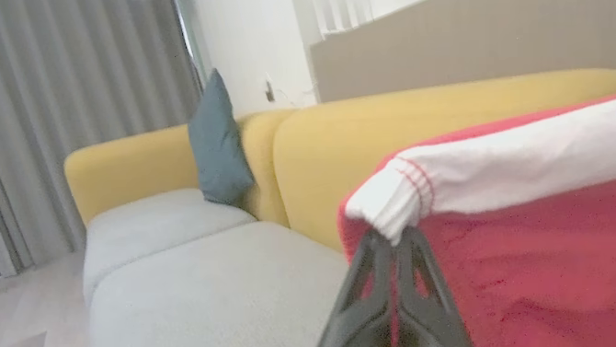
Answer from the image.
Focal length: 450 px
Which one is more distant from the lens: point [3, 322] or the teal cushion seen at [219, 142]? Format: JSON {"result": "point [3, 322]"}
Which one's nearer, point [55, 133] or point [178, 135]? Format: JSON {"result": "point [178, 135]"}
What's the depth of point [189, 192] in this frame (meters)? Format: JSON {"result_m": 2.37}
